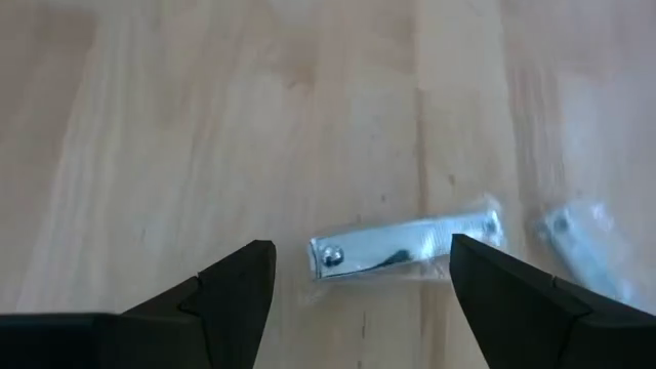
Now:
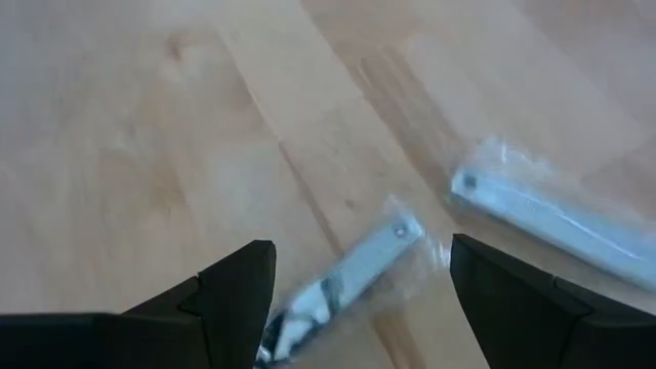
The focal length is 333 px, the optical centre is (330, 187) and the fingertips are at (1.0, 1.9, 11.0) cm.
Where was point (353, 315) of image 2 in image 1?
[410, 272]
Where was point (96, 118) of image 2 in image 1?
out of view
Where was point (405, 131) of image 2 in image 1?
[526, 152]
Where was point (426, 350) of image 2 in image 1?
[452, 334]
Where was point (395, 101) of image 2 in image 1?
[531, 121]
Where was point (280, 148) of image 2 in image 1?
[417, 95]
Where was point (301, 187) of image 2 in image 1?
[419, 142]
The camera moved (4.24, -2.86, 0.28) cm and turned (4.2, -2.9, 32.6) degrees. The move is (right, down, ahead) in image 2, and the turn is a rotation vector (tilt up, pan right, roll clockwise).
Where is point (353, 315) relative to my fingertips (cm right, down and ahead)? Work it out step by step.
In image 1: (410, 272)
Lens distortion: small
Corrected for the turn = (410, 272) rotated by (-4.2, 2.9, -32.6) degrees = (470, 235)
Shift in x = 470 - 353 = 117 px
Pixels from centre = 470 - 330 = 140 px
Depth = (focal length * move right - pixels from centre * move ahead) / shift = (333 * 4.24 - 140 * 0.28) / 117 = (1411.92 - 39.2) / 117 = 1372.72 / 117 = 11.7 cm
Right of the camera = (x - centre x) * depth / focal length = (353 - 330) * 11.7 / 333 = 0.8 cm
Down from the camera = (y - centre y) * depth / focal length = (315 - 187) * 11.7 / 333 = 4.5 cm
Offset = (right, down, depth) - fingertips = (0.8, 4.5, 11.7) - (1.0, 1.9, 11.0) = (-0.2, 2.6, 0.7) cm
Would closing now pinch that exact spot? no
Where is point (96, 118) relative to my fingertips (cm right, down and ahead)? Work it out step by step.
In image 1: out of view, so can't triangulate
Estimated depth: about 15.7 cm
Right of the camera: about -11.2 cm
Down from the camera: about -3.3 cm
Offset = (right, down, depth) - fingertips = (-11.2, -3.3, 15.7) - (1.0, 1.9, 11.0) = (-12.2, -5.2, 4.7) cm
Would closing now pinch that exact spot? no
